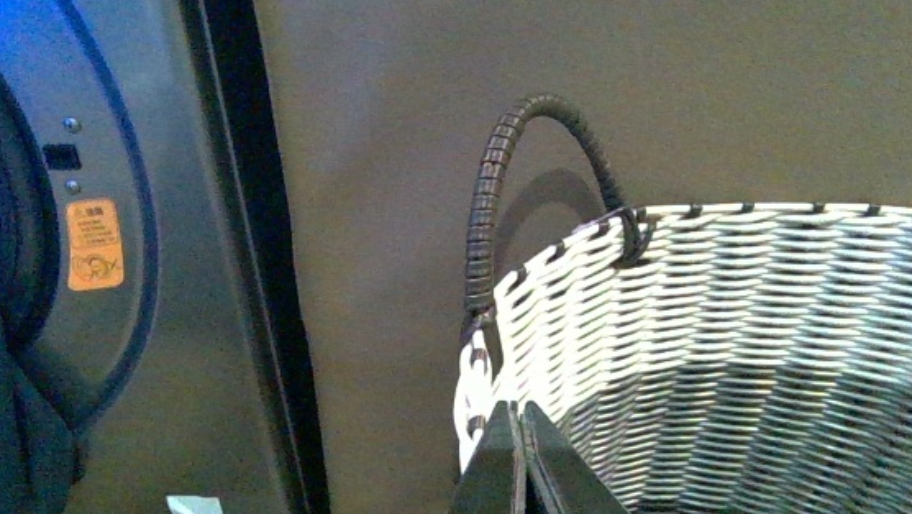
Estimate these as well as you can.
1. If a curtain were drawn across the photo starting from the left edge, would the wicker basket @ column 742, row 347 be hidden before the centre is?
No
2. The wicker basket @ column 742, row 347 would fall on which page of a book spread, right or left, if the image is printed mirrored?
Left
